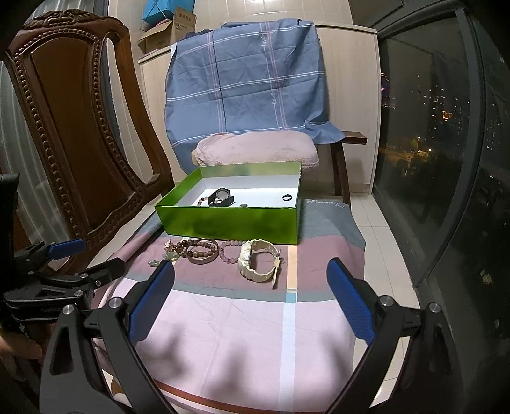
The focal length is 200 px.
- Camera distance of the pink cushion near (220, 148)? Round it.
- 61 centimeters
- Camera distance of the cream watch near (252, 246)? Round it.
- 29 centimeters
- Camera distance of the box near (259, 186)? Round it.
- 50 centimeters
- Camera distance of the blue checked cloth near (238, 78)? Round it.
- 93 centimeters
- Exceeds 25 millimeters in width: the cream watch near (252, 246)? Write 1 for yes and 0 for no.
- 1
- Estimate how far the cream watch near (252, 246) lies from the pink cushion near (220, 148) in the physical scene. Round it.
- 41 centimeters
